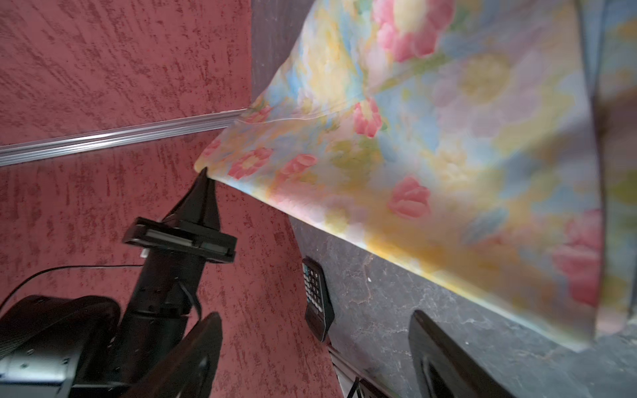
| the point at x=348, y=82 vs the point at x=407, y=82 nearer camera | the point at x=407, y=82 |
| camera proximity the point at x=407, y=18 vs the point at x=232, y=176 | the point at x=407, y=18 |
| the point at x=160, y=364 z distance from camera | 6.6 cm |
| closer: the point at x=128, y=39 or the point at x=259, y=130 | the point at x=259, y=130 |
